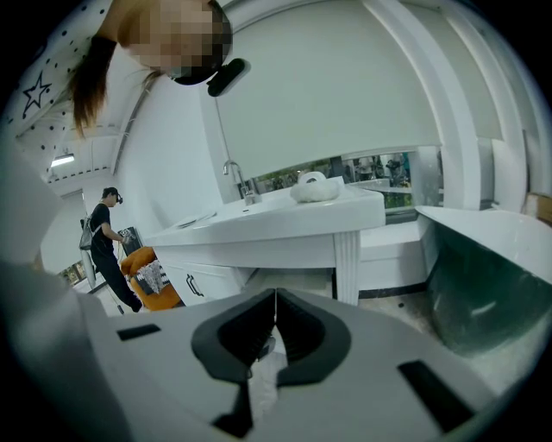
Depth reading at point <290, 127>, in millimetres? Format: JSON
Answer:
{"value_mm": 736}
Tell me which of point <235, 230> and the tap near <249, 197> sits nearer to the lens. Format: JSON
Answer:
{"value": "point <235, 230>"}
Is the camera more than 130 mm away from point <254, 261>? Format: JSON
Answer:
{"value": true}
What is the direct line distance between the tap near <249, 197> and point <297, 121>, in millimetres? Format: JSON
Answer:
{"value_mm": 579}
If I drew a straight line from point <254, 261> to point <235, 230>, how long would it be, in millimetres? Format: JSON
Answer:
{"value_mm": 107}
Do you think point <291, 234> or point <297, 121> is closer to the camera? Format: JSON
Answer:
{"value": "point <291, 234>"}
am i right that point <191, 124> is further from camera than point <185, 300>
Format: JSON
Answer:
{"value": true}
